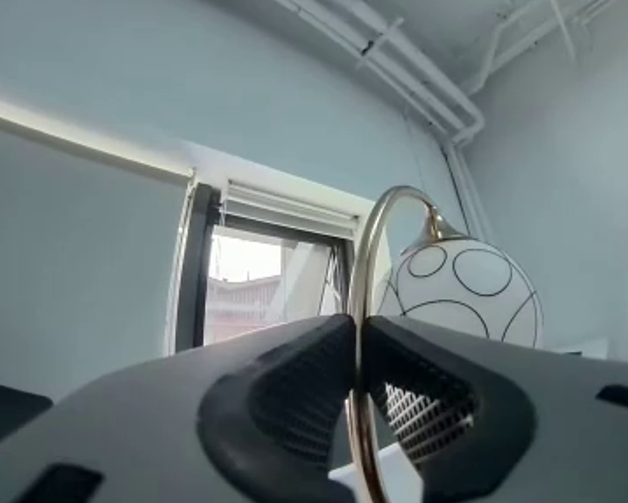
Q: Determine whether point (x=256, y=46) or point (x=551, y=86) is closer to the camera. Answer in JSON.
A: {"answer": "point (x=256, y=46)"}
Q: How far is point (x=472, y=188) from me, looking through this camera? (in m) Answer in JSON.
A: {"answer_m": 1.95}
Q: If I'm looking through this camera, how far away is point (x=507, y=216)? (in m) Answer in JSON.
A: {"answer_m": 1.77}
